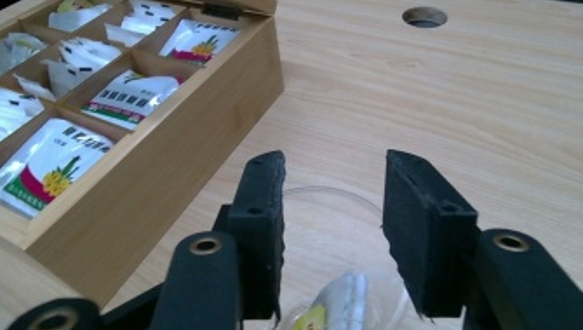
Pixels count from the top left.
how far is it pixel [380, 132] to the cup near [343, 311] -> 176 mm
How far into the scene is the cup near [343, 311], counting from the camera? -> 164 mm
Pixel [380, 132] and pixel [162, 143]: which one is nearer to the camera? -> pixel [162, 143]
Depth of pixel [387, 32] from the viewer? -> 402 mm
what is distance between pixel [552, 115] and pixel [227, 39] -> 269 mm
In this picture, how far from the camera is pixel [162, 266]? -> 246 mm
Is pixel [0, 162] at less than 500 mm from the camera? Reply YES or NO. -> YES
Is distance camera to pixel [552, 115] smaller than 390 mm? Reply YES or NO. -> YES
